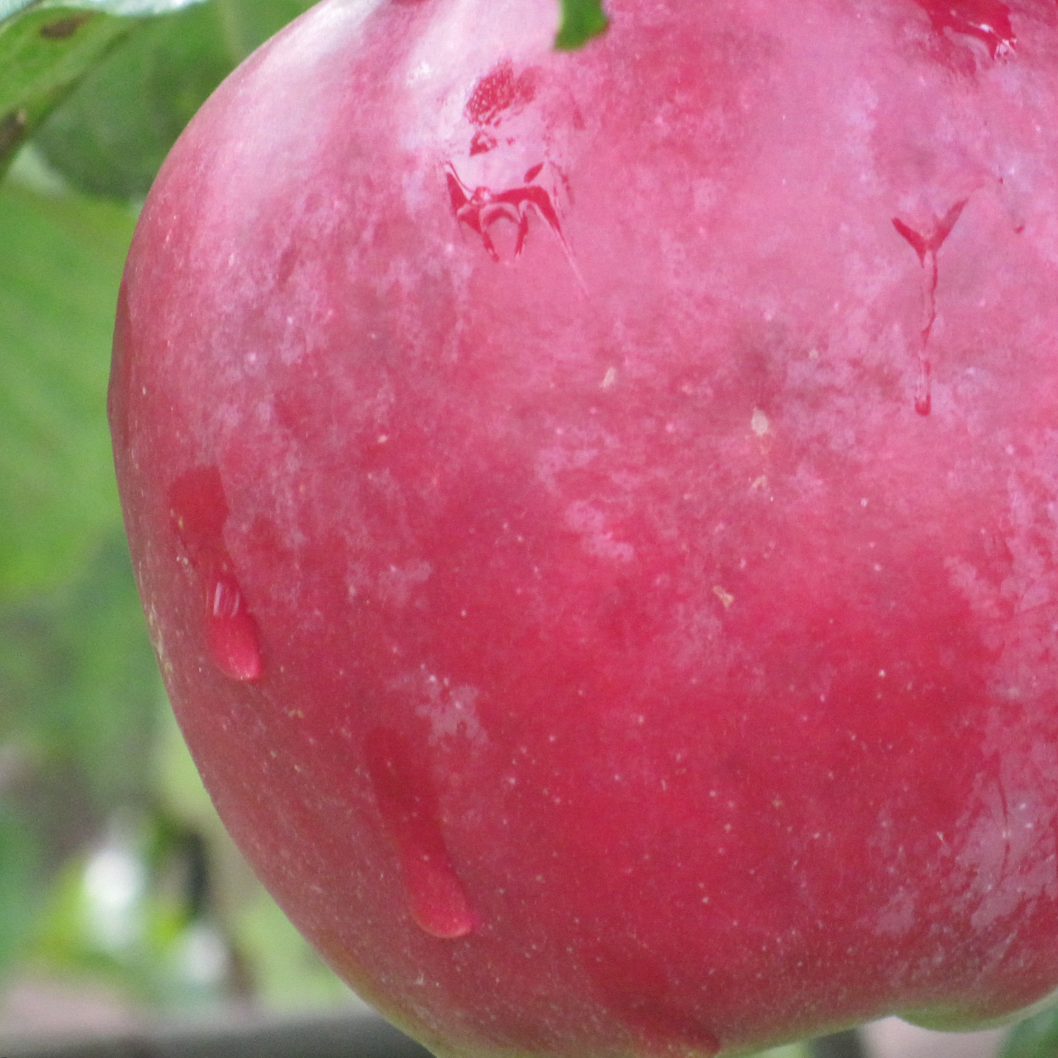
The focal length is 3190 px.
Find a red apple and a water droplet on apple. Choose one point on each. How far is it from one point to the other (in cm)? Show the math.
Red apple: at (723, 483), depth ≈ 20.9 cm
Water droplet on apple: at (930, 280), depth ≈ 21.2 cm
Gap across the image ≈ 1.9 cm
Depth gap = 21.2 - 20.9 = 0.3 cm
Distance = √(gap across the image² + depth gap²) = √(1.9² + 0.3²) = 1.9 cm
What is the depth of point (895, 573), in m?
0.211
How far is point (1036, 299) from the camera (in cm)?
21.3
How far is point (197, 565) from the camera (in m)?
0.225
